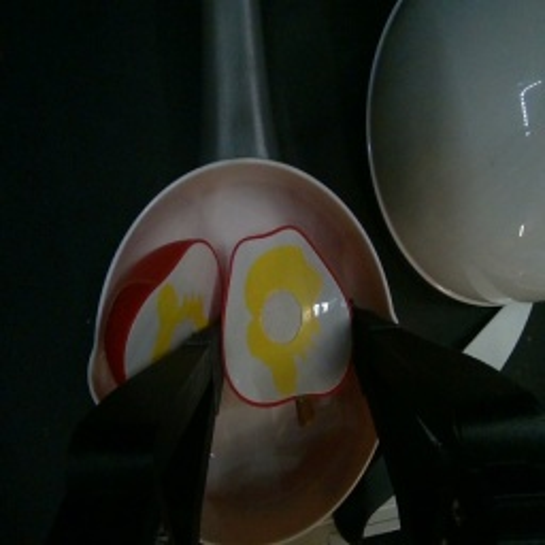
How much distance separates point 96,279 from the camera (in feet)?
0.492

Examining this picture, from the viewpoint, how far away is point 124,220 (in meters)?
0.150

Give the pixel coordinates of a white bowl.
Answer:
(469, 150)

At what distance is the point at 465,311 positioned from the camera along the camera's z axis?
15.6cm

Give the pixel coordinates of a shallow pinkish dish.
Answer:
(320, 458)
